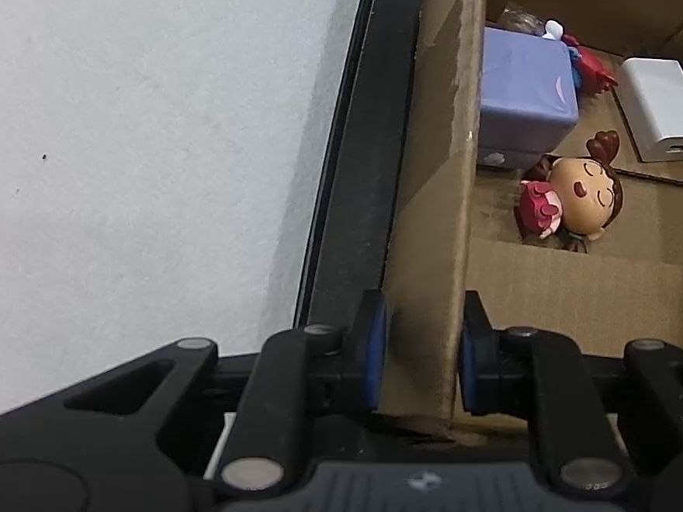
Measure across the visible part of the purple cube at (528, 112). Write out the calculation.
True span ~ 4.9 cm
Endpoints: (526, 167), (532, 35)
Span in pixels = sqrt((532 - 526)**2 + (167 - 35)**2) = 132 px
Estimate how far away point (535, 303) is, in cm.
20.4
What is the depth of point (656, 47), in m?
0.26
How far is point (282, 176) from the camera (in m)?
0.22
